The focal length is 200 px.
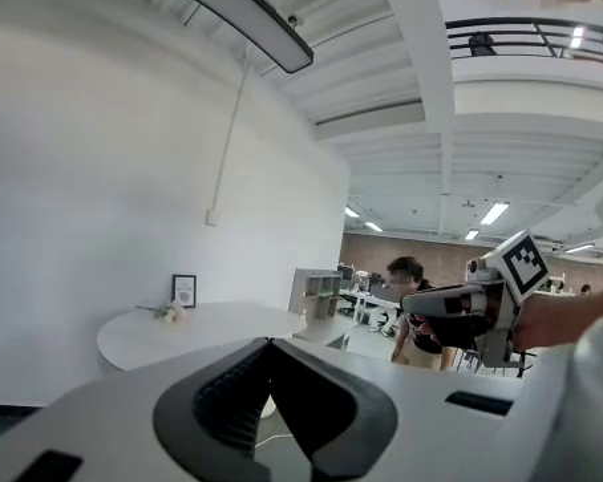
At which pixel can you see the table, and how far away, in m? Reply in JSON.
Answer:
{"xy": [189, 331], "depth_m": 0.814}

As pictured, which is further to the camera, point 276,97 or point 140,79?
point 276,97

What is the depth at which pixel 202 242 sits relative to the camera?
1.17m

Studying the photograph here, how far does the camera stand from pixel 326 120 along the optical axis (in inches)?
77.46

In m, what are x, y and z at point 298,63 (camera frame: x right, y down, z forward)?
(0.009, -0.967, 0.880)

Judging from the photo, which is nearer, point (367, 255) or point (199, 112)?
point (199, 112)

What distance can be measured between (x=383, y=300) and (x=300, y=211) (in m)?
3.29

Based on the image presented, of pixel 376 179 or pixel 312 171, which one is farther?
pixel 376 179

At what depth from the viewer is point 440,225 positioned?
5149 millimetres

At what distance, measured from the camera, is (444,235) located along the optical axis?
5.54 meters

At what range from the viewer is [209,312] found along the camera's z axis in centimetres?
109.7

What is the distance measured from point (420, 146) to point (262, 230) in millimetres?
2133

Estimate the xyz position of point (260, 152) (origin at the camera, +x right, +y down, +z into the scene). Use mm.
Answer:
(-308, -703, 1474)

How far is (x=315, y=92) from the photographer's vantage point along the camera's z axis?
156.3 centimetres

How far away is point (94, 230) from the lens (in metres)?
0.66

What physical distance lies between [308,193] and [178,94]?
57.07 inches

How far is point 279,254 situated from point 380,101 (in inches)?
66.08

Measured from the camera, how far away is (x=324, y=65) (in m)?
1.24
